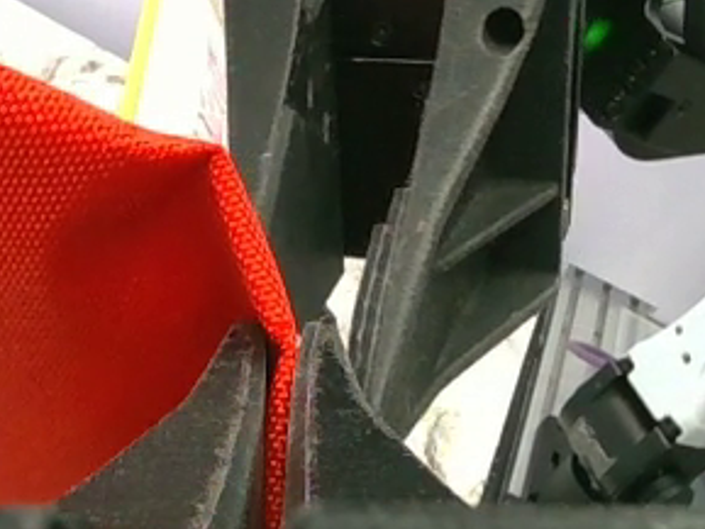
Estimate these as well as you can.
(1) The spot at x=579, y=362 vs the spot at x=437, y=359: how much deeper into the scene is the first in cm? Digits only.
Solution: 64.3
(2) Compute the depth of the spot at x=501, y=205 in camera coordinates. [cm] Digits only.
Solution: 19.5
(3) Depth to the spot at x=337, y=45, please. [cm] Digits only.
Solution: 20.8
